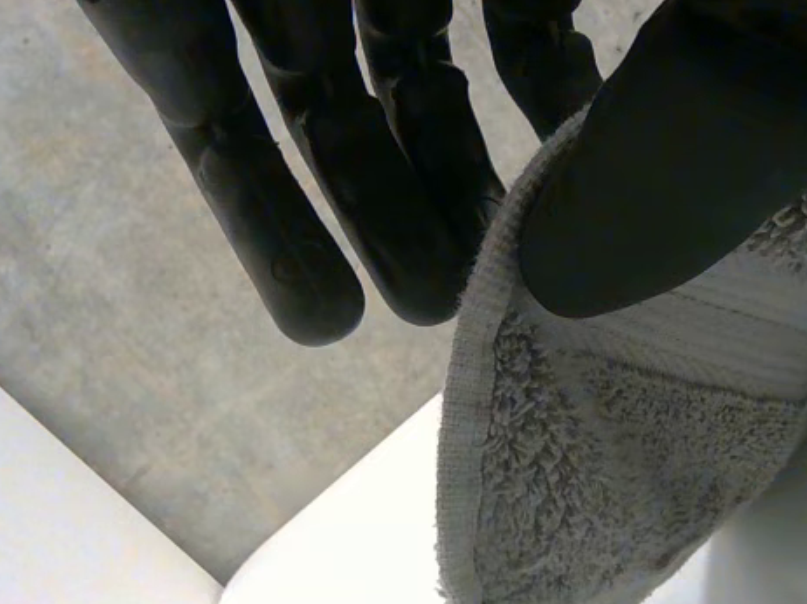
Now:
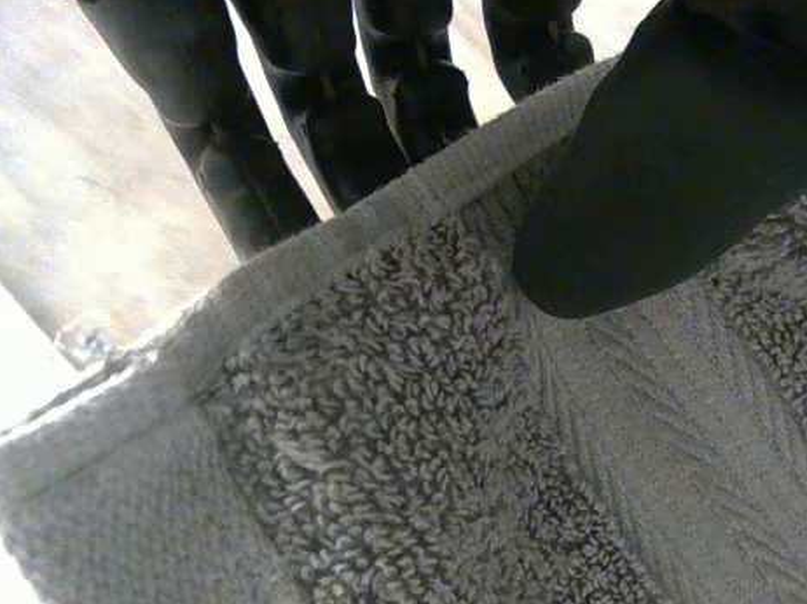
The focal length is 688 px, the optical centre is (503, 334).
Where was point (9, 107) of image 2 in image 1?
out of view
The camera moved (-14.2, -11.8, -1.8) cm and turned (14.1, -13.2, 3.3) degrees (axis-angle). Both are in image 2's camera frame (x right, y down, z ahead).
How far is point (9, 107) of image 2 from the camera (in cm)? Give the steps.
Same point in image 1: out of view, so can't triangulate
Depth by eye ≈ 75.1 cm
